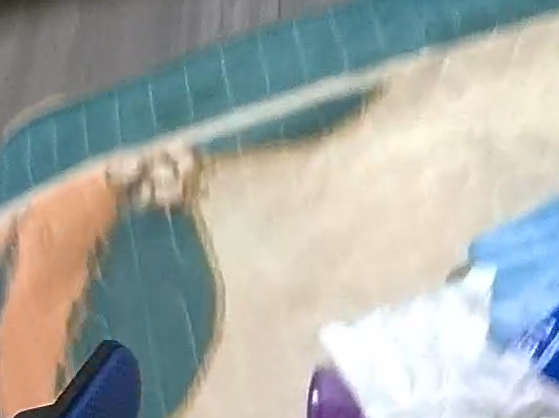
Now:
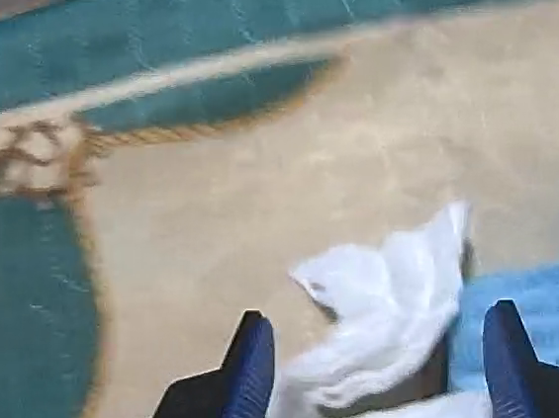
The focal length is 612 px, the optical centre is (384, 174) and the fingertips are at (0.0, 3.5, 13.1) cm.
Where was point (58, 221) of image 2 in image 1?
[180, 224]
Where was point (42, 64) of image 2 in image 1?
[155, 112]
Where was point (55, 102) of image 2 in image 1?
[172, 137]
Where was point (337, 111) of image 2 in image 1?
[386, 123]
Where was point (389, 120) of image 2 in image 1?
[426, 125]
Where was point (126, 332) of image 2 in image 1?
[234, 301]
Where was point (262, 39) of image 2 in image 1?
[325, 76]
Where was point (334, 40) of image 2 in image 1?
[380, 71]
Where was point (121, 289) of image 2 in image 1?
[229, 270]
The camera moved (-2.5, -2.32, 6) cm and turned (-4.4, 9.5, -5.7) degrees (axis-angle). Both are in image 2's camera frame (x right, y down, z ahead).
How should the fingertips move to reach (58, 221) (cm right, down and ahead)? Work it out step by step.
In image 1: (180, 224)
Lens distortion: noticeable, but triangulation still works here
With the camera's turn undone = (180, 224) rotated by (4.4, -9.5, 5.7) degrees = (58, 152)
Shift in y = 152 - 221 = -69 px
Pixels from centre = 152 - 174 = -22 px
Depth = (focal length × move down - pixels from centre × move ahead) / shift = (612 × (-2.32) - (-22) × 6) / (-69) = (-1419.84 - (-132)) / (-69) = -1287.84 / (-69) = 18.7 cm
Right of the camera ≈ -11.1 cm
Down from the camera ≈ 1.6 cm
From the fingertips = (right, down, depth) - fingertips = (-11.1, 1.6, 18.7) - (0.0, 3.5, 13.1) = (-11.1, -1.9, 5.6) cm
Between the fingers? no
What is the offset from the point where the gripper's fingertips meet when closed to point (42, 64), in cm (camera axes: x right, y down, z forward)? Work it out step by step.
In image 1: (155, 112)
Lens distortion: too large to triangulate
Depth ≈ 19.3 cm
Right of the camera ≈ -12.3 cm
Down from the camera ≈ -4.0 cm
From the fingertips = (right, down, depth) - fingertips = (-12.3, -4.0, 19.3) - (0.0, 3.5, 13.1) = (-12.3, -7.5, 6.2) cm
Between the fingers? no
